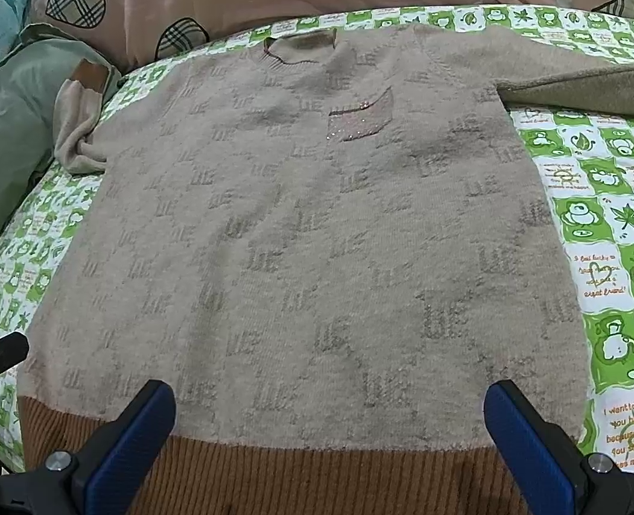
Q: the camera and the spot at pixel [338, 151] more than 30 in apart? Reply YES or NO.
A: NO
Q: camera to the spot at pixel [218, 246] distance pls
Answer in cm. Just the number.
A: 26.3
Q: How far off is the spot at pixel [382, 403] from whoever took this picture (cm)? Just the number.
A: 16.5
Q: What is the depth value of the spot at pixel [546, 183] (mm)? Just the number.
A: 233
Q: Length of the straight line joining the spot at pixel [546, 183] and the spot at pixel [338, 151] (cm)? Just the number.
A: 17.3
